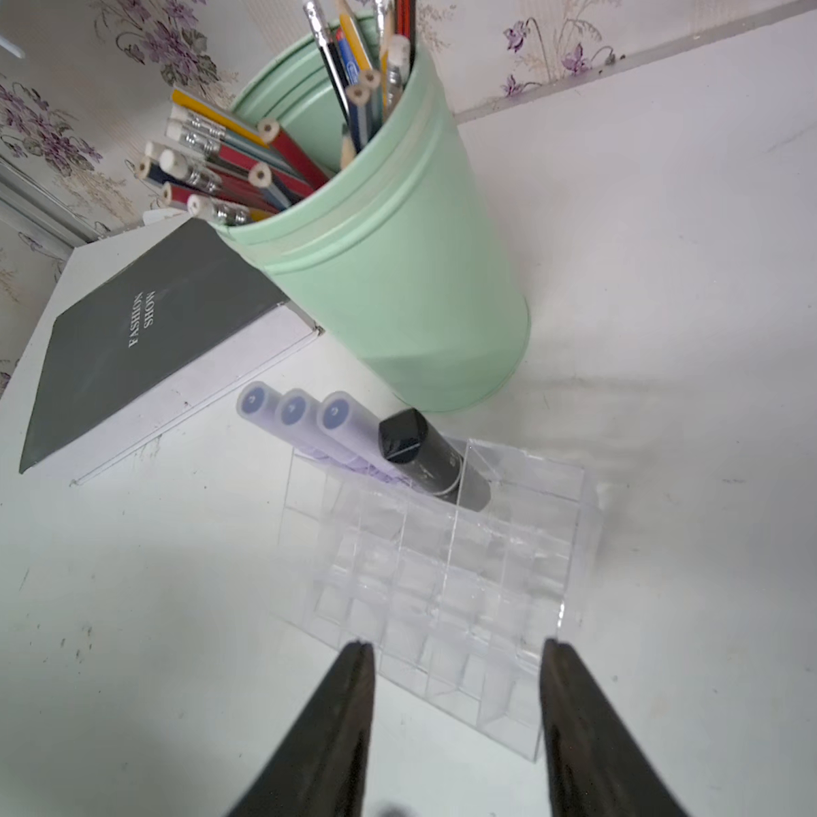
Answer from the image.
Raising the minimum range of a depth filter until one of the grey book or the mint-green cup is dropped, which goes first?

The mint-green cup

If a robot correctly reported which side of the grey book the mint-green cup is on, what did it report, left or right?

Right

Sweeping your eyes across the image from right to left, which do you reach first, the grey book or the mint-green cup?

The mint-green cup

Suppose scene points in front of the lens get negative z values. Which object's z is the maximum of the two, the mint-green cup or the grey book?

The mint-green cup

